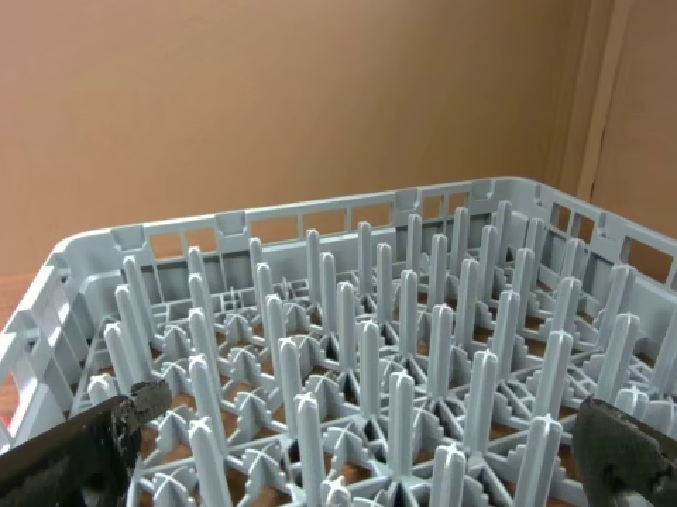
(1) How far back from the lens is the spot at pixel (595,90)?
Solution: Roughly 655 mm.
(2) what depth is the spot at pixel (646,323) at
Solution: Roughly 374 mm.
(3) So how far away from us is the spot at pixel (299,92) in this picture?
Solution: Roughly 575 mm.
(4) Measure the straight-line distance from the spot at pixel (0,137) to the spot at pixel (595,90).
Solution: Roughly 780 mm.
